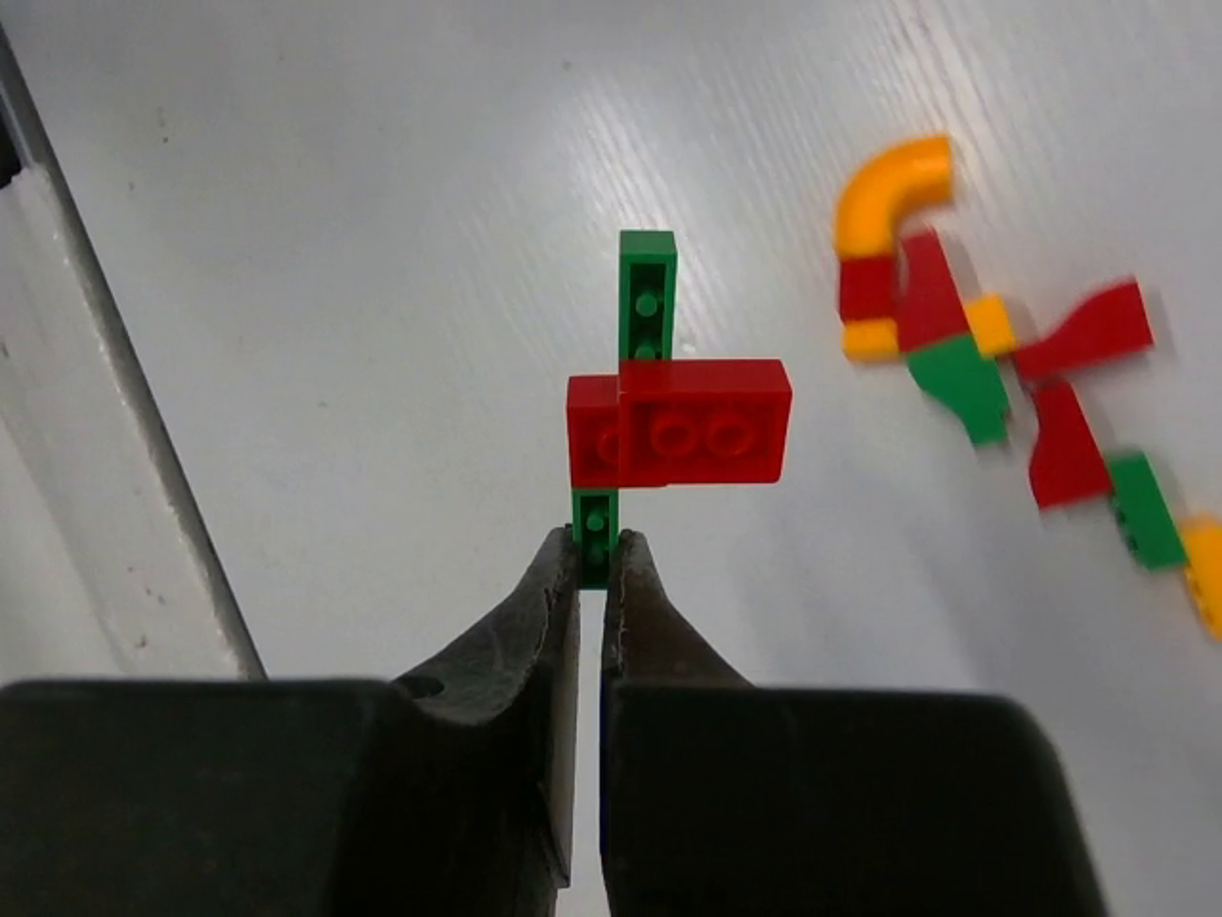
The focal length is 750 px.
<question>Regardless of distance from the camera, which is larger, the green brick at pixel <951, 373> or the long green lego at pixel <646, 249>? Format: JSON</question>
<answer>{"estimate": "green brick"}</answer>
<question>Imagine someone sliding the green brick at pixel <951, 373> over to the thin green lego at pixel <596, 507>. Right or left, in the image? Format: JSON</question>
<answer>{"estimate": "left"}</answer>
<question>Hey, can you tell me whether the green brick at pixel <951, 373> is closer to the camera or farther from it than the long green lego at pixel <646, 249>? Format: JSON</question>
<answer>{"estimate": "farther"}</answer>
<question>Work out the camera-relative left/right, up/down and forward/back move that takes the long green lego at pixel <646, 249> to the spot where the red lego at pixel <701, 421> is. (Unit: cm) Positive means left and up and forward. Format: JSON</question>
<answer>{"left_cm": -0.8, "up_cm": -2.4, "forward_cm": 0.1}</answer>
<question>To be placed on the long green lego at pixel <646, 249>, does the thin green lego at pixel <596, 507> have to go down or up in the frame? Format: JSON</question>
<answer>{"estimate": "up"}</answer>
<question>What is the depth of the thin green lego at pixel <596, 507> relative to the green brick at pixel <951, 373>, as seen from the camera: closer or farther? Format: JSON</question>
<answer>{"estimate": "closer"}</answer>
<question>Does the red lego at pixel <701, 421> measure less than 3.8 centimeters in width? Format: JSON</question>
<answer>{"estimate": true}</answer>
